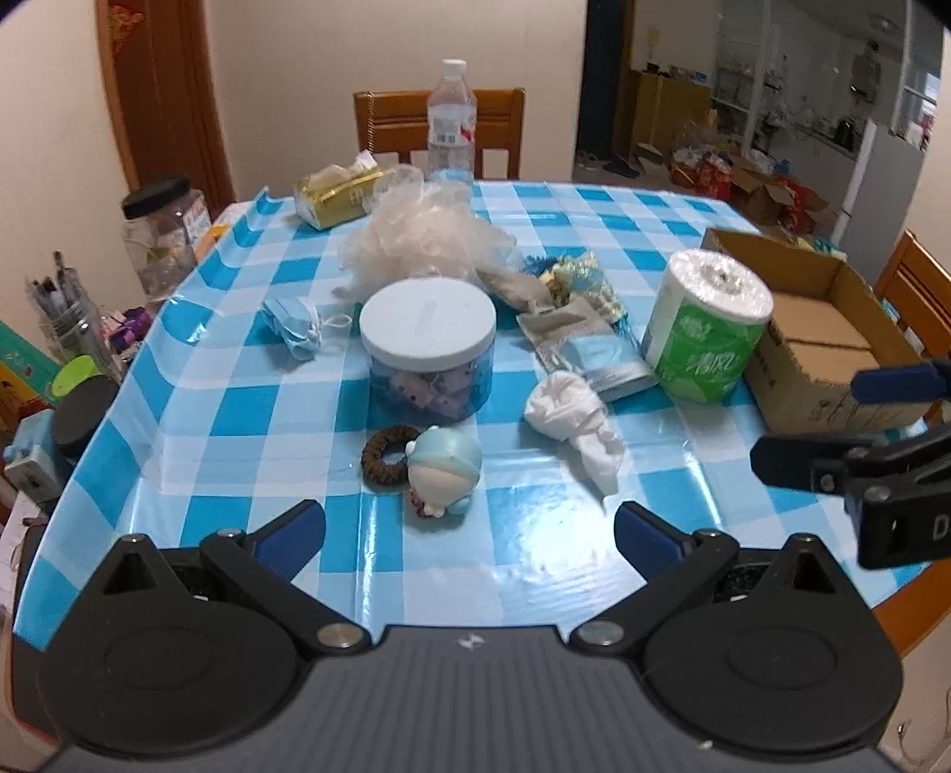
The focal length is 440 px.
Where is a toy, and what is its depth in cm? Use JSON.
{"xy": [444, 460], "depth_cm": 26.5}
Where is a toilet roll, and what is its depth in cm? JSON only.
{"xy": [711, 312], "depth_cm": 29.5}
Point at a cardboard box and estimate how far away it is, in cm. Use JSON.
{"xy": [827, 331], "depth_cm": 42.3}
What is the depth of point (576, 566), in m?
0.262
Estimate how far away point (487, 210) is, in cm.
61.4
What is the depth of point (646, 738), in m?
0.038
